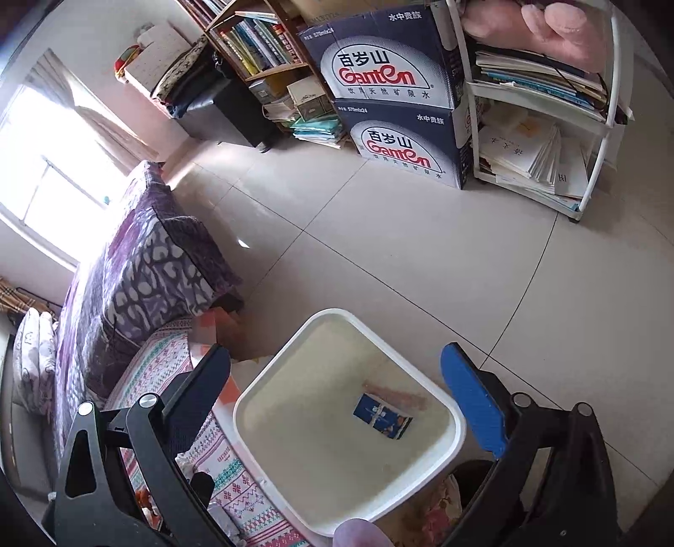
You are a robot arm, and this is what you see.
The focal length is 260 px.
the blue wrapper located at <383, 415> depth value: 43.4 cm
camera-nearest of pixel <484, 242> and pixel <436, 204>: Pixel <484, 242>
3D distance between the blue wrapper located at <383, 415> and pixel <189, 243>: 54.8 cm
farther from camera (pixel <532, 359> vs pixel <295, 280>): Pixel <295, 280>
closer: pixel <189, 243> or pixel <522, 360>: Pixel <522, 360>
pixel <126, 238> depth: 54.8 cm
